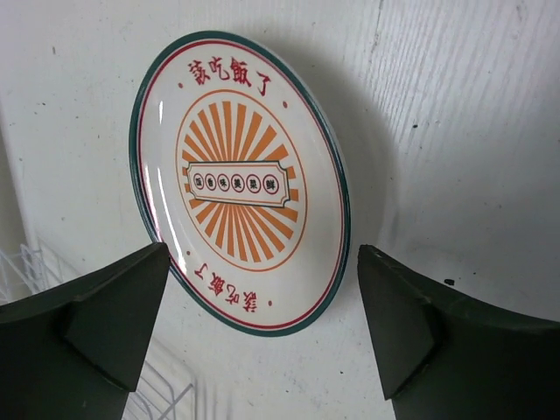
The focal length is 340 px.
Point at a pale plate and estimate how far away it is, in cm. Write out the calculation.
Pixel: (240, 179)
Opposite edges: (196, 33), (285, 334)
Size in pixels = √((285 − 196)² + (334 − 33)²) = 314 px
Physical size ≈ 18.4 cm
Depth = focal length × physical size / size in pixels = 340 × 18.4 / 314 = 19.9 cm
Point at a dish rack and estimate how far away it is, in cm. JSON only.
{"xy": [164, 395], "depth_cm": 39.8}
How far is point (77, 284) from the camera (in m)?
0.096
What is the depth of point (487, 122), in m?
0.132
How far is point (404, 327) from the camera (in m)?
0.095
